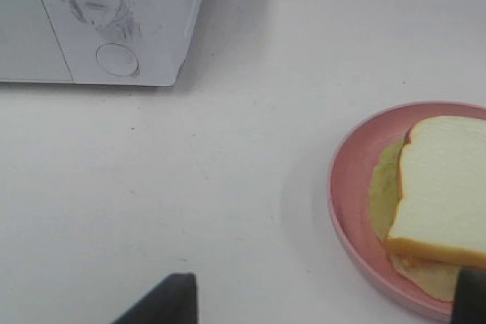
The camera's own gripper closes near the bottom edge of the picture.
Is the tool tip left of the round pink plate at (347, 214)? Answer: yes
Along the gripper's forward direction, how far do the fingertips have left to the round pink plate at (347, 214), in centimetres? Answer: 28.6 centimetres
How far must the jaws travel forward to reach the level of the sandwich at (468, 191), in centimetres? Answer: 26.2 centimetres
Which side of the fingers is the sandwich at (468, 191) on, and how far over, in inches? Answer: 4.3 inches right
